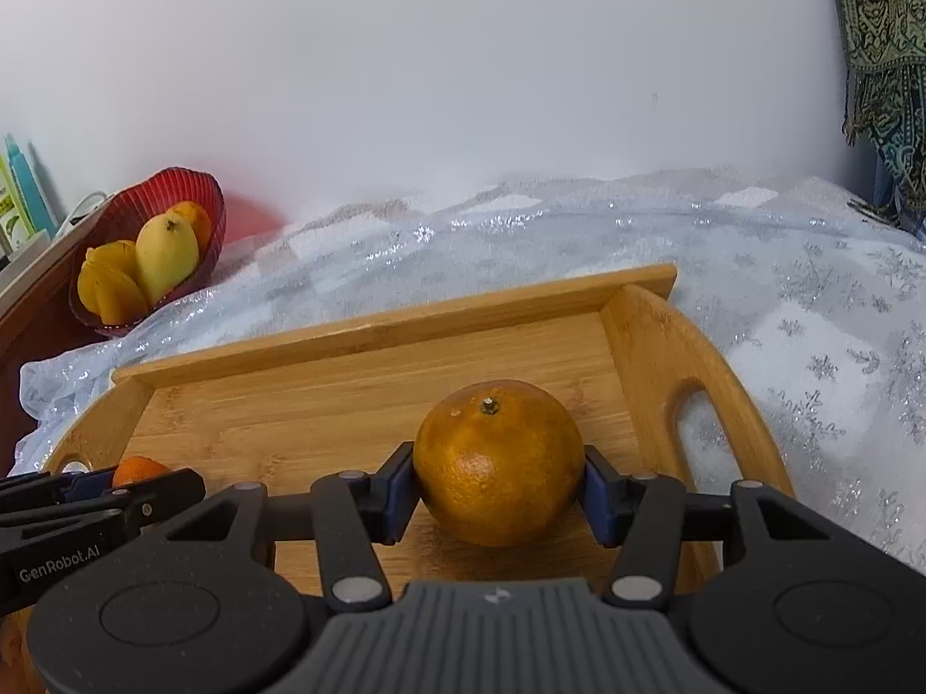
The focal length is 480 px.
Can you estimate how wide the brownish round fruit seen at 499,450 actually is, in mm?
45

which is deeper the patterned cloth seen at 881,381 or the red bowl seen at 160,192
red bowl

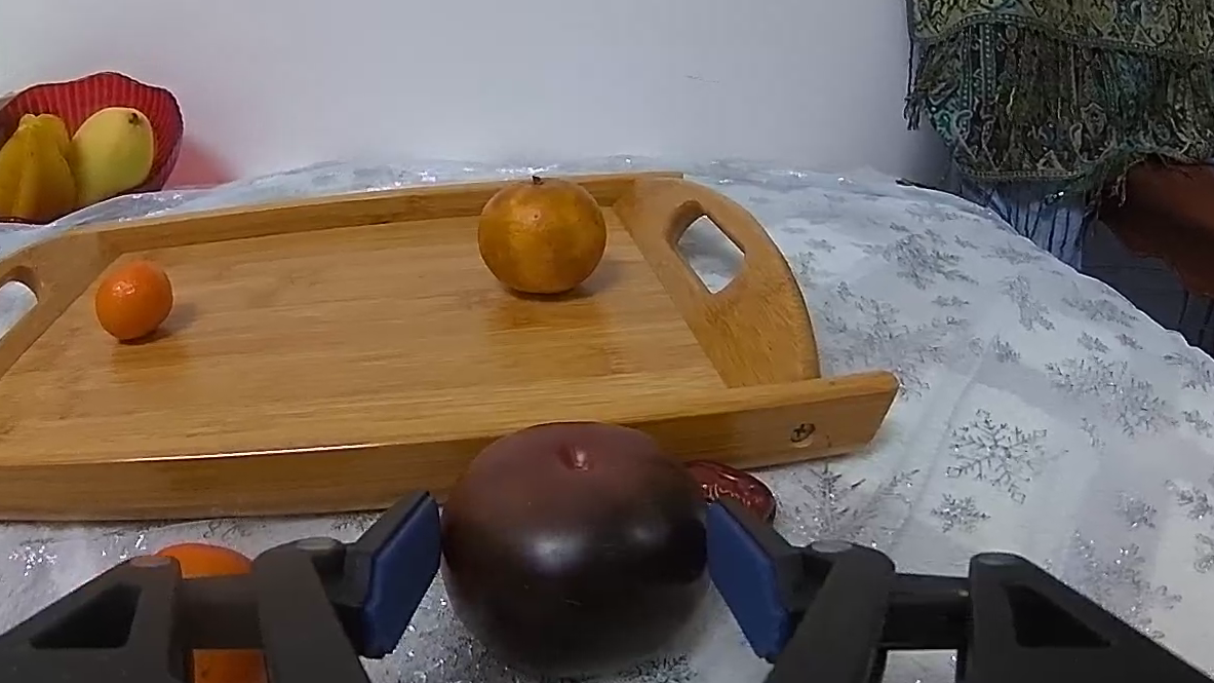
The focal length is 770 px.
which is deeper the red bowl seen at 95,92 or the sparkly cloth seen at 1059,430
red bowl

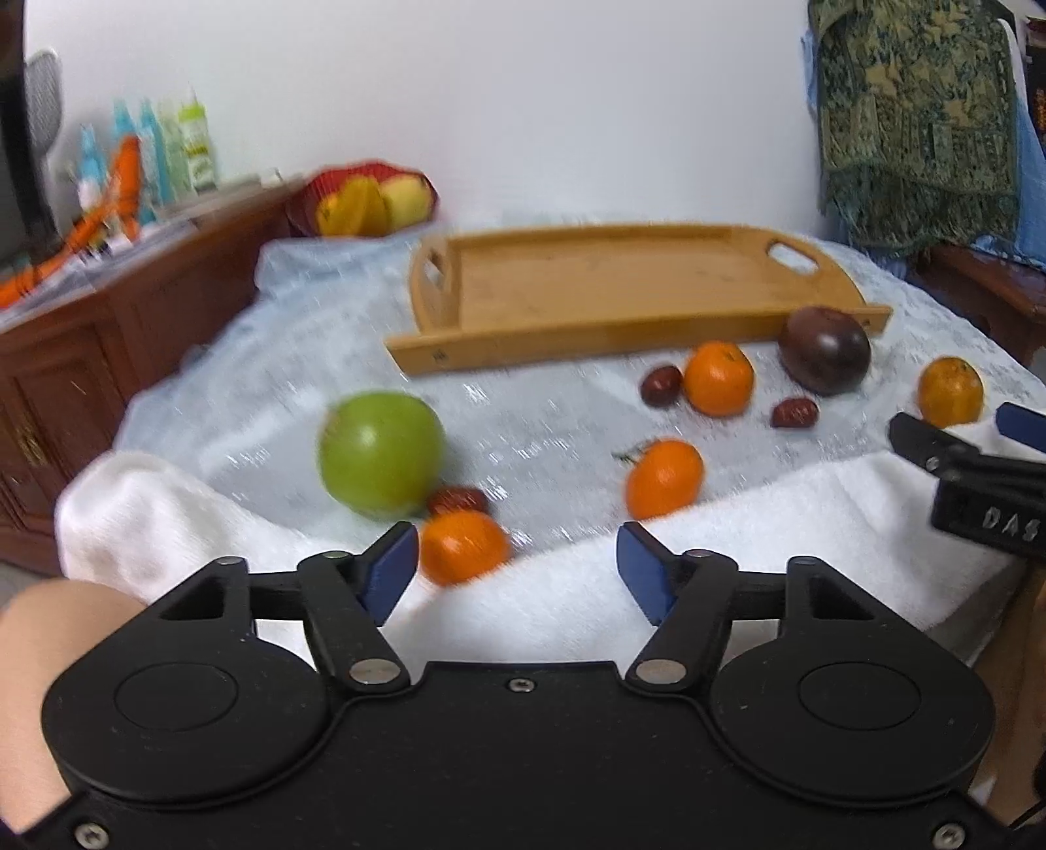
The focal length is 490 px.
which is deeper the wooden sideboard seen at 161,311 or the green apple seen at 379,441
wooden sideboard

